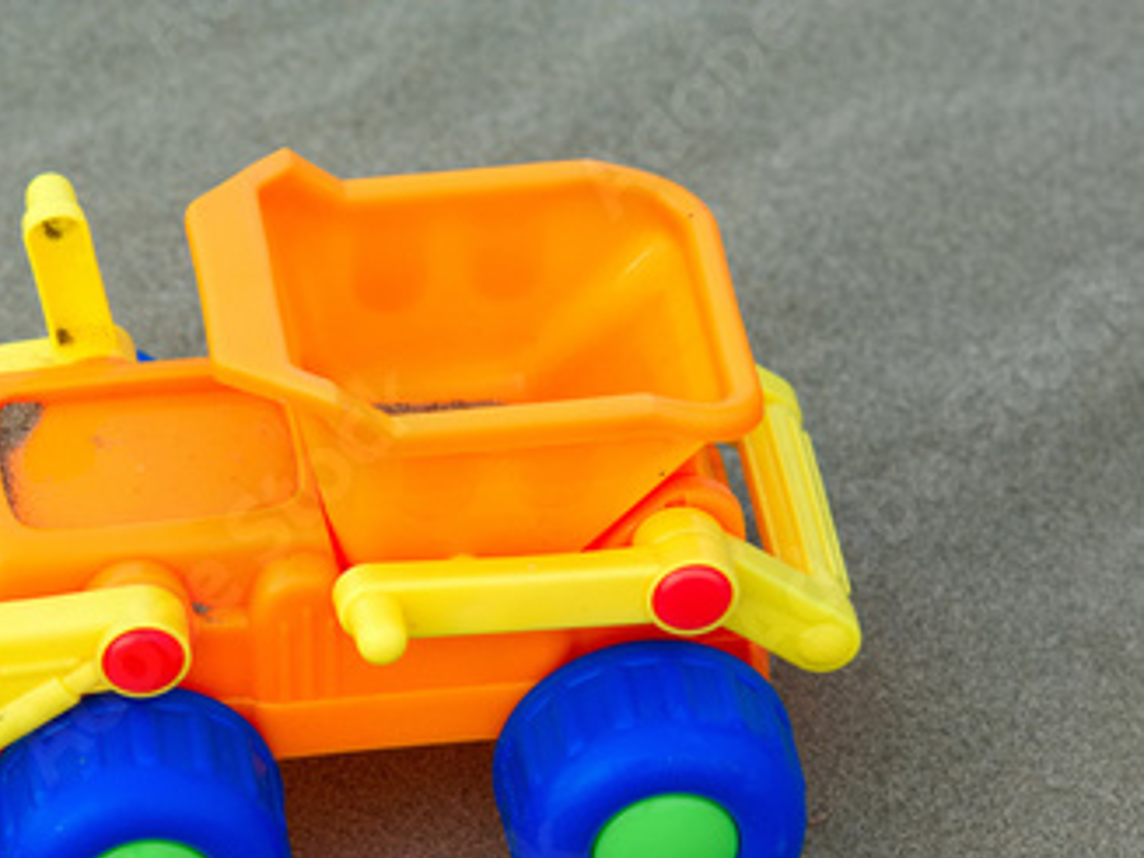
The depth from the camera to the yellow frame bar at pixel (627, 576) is 33.6in.
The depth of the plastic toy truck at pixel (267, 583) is 34.2in.
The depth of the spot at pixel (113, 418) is 35.5in.
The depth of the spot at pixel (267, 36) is 48.0in.
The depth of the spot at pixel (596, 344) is 36.0in.
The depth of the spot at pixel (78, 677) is 33.7in.
